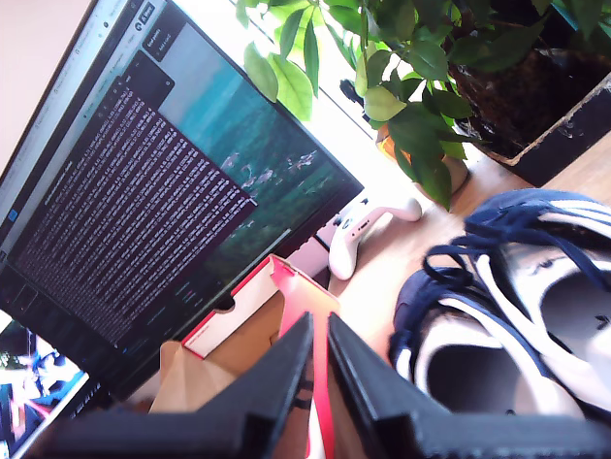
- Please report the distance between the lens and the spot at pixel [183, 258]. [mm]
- 557 millimetres
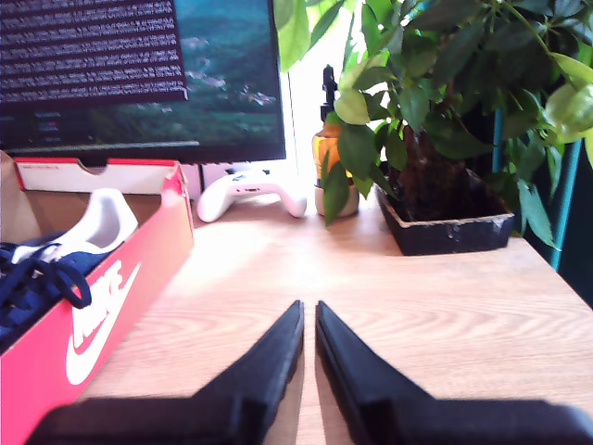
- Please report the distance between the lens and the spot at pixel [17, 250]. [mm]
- 347 millimetres
